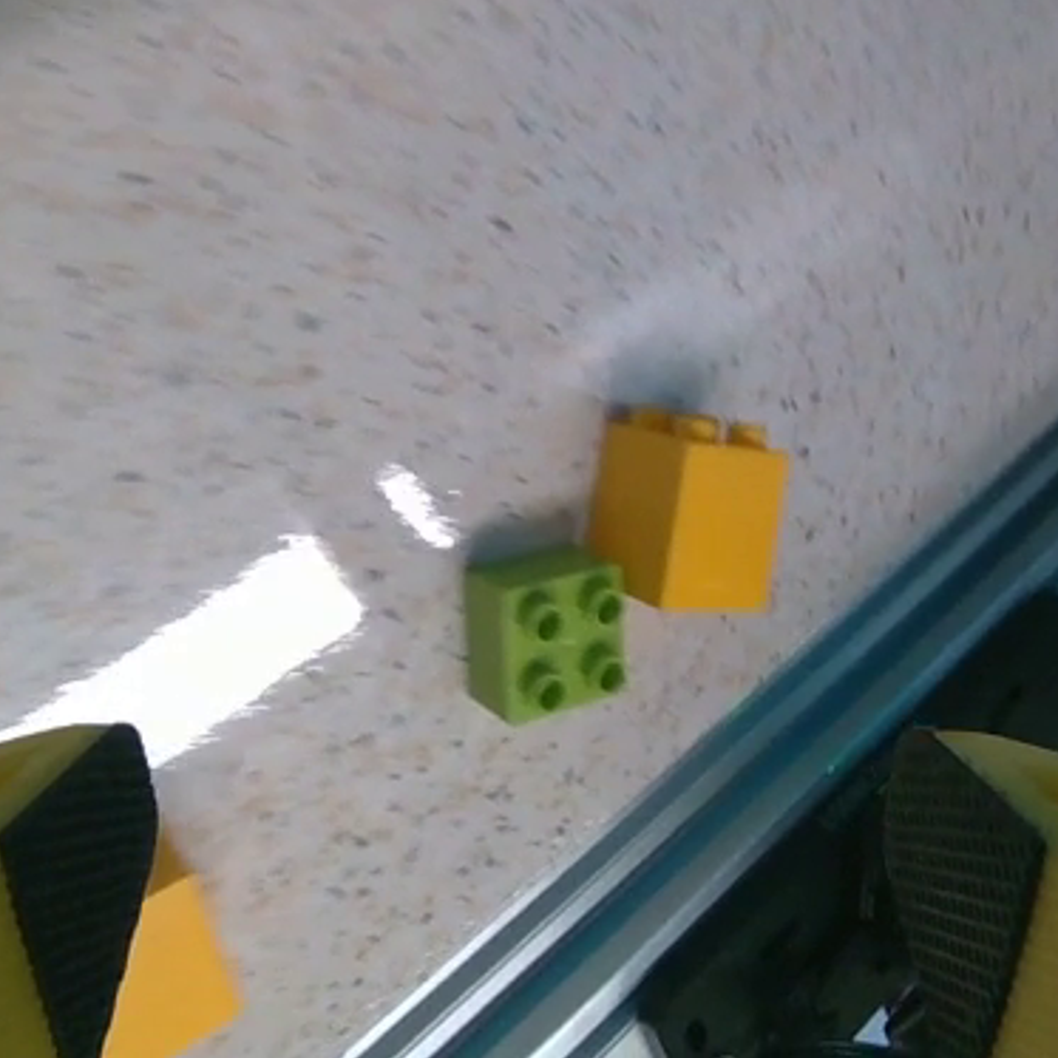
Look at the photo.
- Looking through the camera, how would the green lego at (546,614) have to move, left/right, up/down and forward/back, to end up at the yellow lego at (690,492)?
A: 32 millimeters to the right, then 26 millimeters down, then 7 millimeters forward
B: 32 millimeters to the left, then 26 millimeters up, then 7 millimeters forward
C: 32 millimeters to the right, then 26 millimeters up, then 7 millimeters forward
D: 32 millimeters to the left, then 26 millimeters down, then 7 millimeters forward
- C
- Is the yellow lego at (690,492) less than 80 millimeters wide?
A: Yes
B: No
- A
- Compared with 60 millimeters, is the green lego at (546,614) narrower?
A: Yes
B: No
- A
